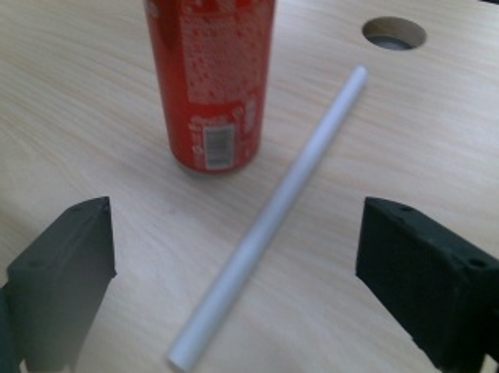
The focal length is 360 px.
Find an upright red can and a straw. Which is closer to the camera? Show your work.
Upright red can: pixel (213, 77), depth: about 16.4 cm
Straw: pixel (270, 215), depth: about 19.4 cm
Compare the depths: 16.4 < 19.4
Answer: upright red can
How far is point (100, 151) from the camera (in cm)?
23.1
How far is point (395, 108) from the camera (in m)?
0.240
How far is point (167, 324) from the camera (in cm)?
16.6
